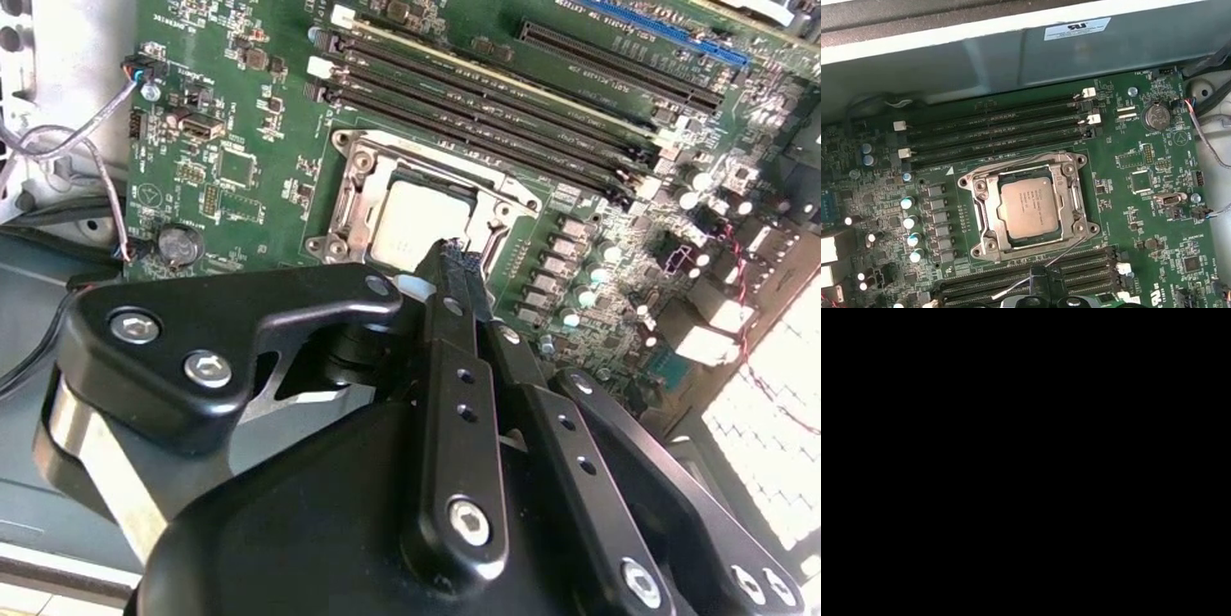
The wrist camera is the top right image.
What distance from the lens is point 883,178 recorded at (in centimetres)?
25.0

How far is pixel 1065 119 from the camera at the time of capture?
25.4cm

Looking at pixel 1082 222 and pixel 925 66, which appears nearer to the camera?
pixel 925 66

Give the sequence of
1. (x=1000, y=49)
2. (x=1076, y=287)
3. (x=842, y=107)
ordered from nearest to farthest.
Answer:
(x=1000, y=49) < (x=842, y=107) < (x=1076, y=287)

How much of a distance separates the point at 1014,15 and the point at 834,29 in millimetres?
59

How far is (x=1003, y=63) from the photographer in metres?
0.18

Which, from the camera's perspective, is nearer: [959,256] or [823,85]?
[823,85]

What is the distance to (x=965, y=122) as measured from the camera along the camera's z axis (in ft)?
0.83

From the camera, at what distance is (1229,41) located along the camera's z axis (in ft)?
0.65

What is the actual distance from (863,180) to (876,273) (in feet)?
0.23

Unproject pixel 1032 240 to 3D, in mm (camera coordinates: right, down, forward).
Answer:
(5, 67, 251)

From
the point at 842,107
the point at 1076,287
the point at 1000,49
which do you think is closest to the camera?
the point at 1000,49

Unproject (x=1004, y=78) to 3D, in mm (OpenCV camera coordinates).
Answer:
(-14, -51, 218)

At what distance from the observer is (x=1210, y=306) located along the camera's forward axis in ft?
0.85

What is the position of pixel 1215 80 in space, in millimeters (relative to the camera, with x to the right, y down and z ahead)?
(167, -65, 281)

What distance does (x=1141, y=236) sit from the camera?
259 millimetres

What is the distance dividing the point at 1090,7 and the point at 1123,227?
193mm

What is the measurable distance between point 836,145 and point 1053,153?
0.17 m

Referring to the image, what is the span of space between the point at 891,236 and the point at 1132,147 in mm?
202

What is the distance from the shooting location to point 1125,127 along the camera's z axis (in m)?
0.26

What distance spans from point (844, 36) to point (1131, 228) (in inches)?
9.10

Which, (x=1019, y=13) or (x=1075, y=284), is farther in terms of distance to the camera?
(x=1075, y=284)

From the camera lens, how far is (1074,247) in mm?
242
